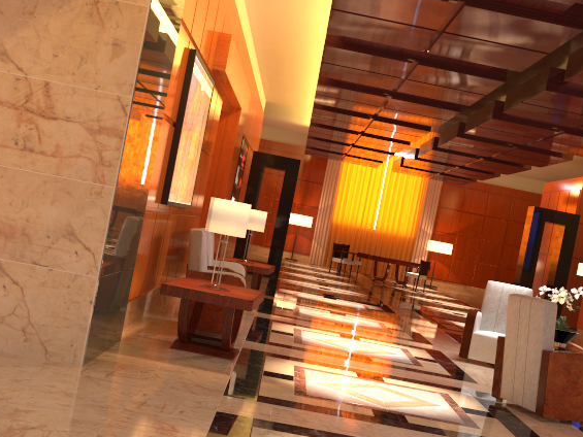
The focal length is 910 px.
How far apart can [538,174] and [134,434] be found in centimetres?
2564

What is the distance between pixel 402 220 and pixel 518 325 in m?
22.8

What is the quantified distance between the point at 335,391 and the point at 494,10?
3496mm

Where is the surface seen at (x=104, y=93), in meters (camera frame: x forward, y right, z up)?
(6.03, -1.21, 0.81)

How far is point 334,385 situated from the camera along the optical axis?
7.08 metres

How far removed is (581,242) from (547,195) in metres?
2.98

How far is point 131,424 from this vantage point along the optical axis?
4.76 metres

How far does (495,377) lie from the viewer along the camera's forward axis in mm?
7771

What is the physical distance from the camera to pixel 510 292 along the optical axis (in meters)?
10.7

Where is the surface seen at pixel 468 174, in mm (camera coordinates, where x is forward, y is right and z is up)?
(23344, 4559, 1125)

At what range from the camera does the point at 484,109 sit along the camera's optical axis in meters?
14.3

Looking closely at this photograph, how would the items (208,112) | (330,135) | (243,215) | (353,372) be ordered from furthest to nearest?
(330,135), (208,112), (353,372), (243,215)

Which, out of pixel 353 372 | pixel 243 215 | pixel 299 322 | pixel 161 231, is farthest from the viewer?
pixel 299 322

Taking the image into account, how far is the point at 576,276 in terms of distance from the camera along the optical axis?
20.7 meters

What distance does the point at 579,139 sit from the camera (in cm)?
1385

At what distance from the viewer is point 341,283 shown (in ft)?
70.8

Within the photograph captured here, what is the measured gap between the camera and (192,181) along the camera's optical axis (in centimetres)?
1018

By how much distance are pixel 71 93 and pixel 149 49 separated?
0.61 metres

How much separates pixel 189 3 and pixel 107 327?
2.97m

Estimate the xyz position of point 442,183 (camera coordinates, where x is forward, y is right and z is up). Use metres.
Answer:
(30.35, 5.03, 1.15)

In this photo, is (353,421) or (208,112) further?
(208,112)

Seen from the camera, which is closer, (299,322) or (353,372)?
(353,372)

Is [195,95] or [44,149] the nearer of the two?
[44,149]
